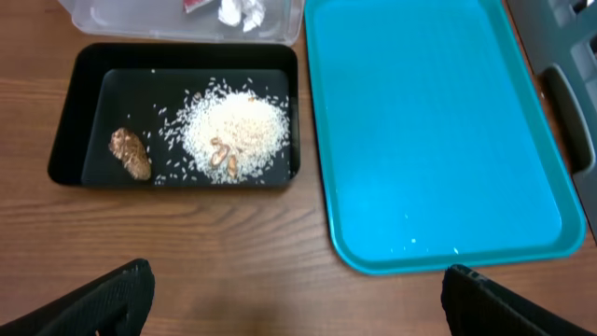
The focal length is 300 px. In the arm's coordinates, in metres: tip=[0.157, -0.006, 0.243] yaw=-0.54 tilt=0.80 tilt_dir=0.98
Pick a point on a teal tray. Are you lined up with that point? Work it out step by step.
Teal tray: at (451, 194)
Spot straight below the gripper: (284, 275)
Offset right in the image ~ 0.203 m
Offset up in the image ~ 0.097 m
Image right, in the arm's axes = (cos(yaw), sin(yaw)) = (cos(-0.54), sin(-0.54)) = (0.858, -0.514)
Image up, in the arm's axes = (-sin(yaw), cos(yaw)) = (0.514, 0.858)
Move = offset right * image right + offset up * image up = 0.203 * (0.858, -0.514) + 0.097 * (0.514, 0.858) = (0.224, -0.021) m
Target = tip + move = (0.157, -0.006) + (0.224, -0.021) = (0.381, -0.027) m
Length of the move = sqrt(0.224**2 + (-0.021)**2) = 0.225 m
Lined up (within 0.02 m)? 0.225 >= 0.02, so no
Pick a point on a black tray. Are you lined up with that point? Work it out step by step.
Black tray: at (129, 76)
Spot straight below the gripper: (284, 275)
Offset right in the image ~ -0.214 m
Offset up in the image ~ 0.247 m
Image right, in the arm's axes = (cos(yaw), sin(yaw)) = (cos(-0.54), sin(-0.54)) = (0.858, -0.514)
Image up, in the arm's axes = (-sin(yaw), cos(yaw)) = (0.514, 0.858)
Move = offset right * image right + offset up * image up = -0.214 * (0.858, -0.514) + 0.247 * (0.514, 0.858) = (-0.057, 0.322) m
Target = tip + move = (0.157, -0.006) + (-0.057, 0.322) = (0.100, 0.316) m
Length of the move = sqrt((-0.057)**2 + 0.322**2) = 0.327 m
Lined up (within 0.02 m)? 0.327 >= 0.02, so no
